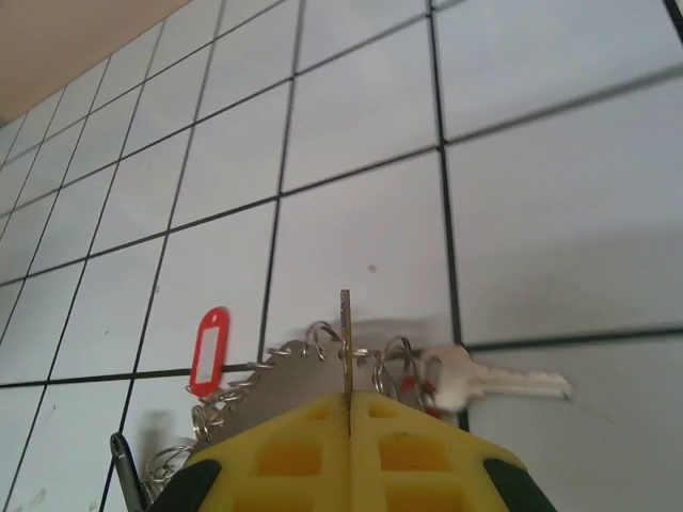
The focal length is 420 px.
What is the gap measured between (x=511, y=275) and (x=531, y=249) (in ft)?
0.04

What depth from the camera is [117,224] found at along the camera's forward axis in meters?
0.34

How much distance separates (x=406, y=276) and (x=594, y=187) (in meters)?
0.08

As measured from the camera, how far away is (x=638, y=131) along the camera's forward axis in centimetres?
15.9

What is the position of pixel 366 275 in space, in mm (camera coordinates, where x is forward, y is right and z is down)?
(197, 12, 7)

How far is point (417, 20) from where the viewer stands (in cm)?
25.1

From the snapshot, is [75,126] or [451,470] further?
[75,126]

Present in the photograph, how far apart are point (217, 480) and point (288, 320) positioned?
15.2 cm

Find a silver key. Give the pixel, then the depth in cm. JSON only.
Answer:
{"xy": [501, 380], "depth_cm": 15.0}

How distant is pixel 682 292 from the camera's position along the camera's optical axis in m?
0.13

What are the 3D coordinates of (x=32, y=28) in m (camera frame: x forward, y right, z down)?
(0.544, -0.401, -0.302)

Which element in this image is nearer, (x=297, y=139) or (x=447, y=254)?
(x=447, y=254)

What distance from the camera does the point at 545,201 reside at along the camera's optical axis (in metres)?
0.17

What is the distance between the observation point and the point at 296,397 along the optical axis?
18.2cm

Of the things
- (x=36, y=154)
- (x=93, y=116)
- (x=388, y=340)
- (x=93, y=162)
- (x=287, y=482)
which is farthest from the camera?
(x=36, y=154)

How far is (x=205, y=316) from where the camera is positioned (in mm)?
243

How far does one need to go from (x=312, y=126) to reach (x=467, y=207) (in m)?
0.12

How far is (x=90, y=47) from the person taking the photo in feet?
1.86

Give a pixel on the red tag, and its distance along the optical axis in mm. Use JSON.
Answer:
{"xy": [209, 350], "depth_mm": 230}
